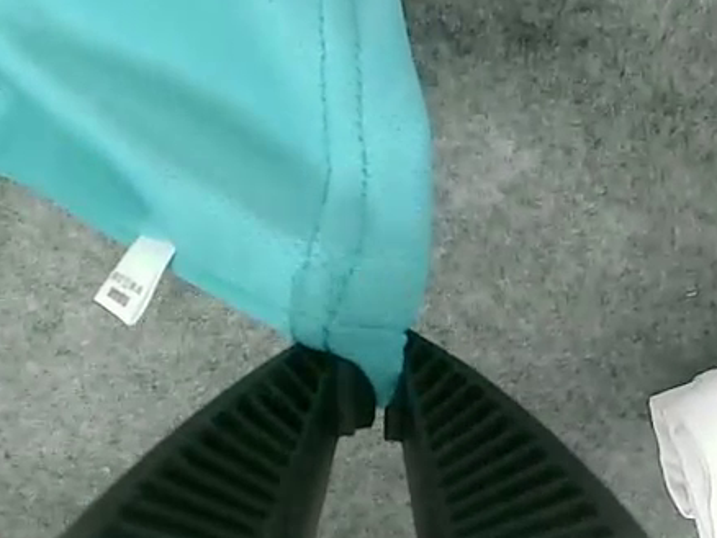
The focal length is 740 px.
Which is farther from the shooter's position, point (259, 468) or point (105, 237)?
point (105, 237)

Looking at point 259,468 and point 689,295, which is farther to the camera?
point 689,295

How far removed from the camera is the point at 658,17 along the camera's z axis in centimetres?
23.1

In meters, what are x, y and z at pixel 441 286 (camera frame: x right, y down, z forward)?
(0.029, 0.006, 0.257)

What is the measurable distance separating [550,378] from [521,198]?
0.225 feet

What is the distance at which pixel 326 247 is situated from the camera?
12.7 centimetres

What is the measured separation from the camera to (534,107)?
0.239 meters

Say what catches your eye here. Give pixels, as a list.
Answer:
- white tag [135,280]

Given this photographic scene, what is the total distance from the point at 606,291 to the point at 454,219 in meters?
0.062

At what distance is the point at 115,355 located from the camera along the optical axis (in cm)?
26.3

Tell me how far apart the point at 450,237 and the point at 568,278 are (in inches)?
1.78

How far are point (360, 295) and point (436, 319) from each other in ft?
0.445

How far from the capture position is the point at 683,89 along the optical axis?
23.8cm

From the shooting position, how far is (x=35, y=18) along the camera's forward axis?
148 millimetres

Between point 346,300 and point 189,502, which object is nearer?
point 189,502

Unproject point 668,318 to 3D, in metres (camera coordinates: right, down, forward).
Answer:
(0.112, 0.018, 0.261)

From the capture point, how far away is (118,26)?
0.470 feet

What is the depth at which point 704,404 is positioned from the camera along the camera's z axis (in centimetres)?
24.0
